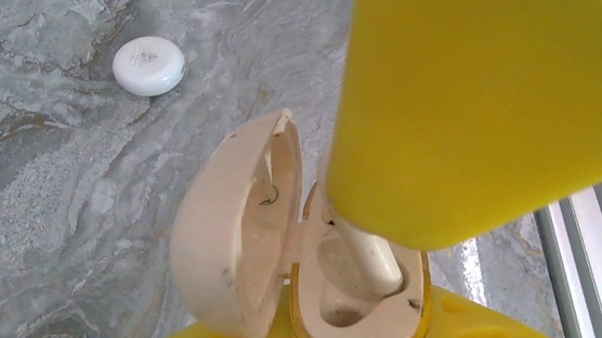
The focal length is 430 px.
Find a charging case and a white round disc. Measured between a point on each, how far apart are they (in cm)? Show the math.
Charging case: at (357, 322), depth ≈ 6.5 cm
White round disc: at (149, 65), depth ≈ 30.2 cm
Difference in the image plane ≈ 17.1 cm
Depth difference = 30.2 - 6.5 = 23.7 cm
Straight-line distance = √(difference in the image plane² + depth difference²) = √(17.1² + 23.7²) = 29.2 cm
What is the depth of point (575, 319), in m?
0.259
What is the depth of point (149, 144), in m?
0.294
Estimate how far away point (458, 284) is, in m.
0.264
